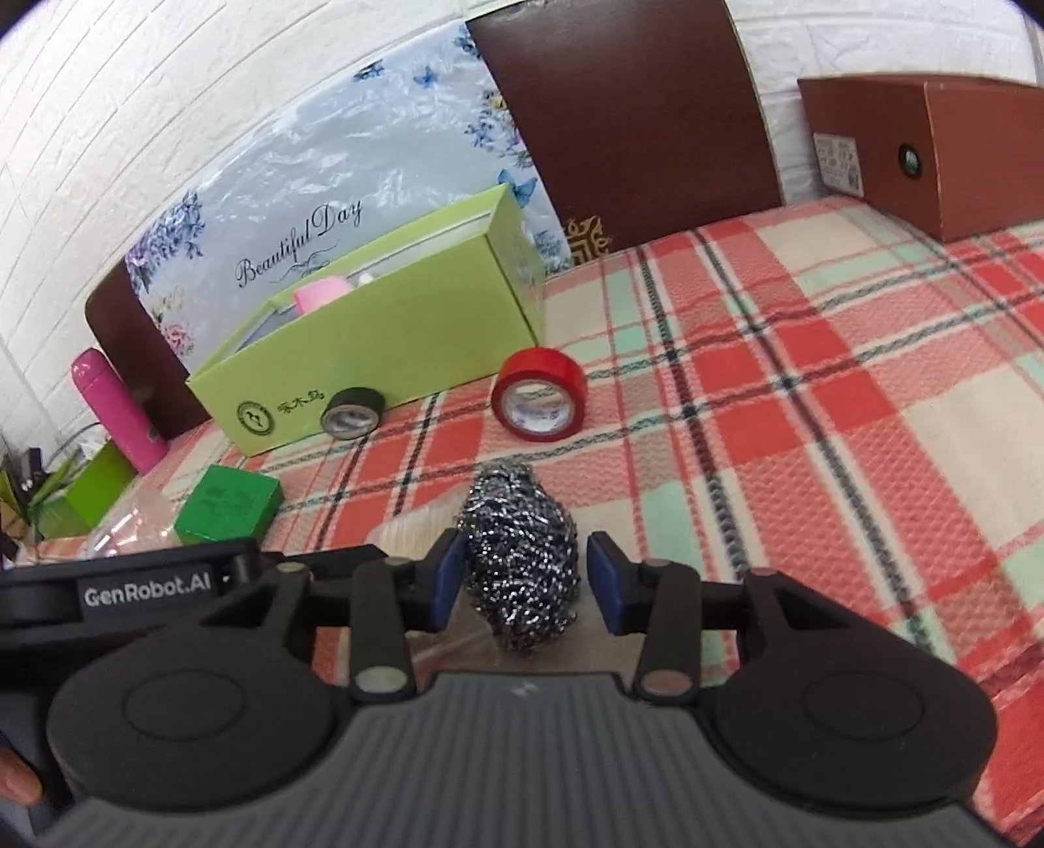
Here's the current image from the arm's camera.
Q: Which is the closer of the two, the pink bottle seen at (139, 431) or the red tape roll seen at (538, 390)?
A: the red tape roll
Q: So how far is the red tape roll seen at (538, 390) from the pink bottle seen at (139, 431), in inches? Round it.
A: 24 in
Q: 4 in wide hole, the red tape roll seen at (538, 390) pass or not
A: yes
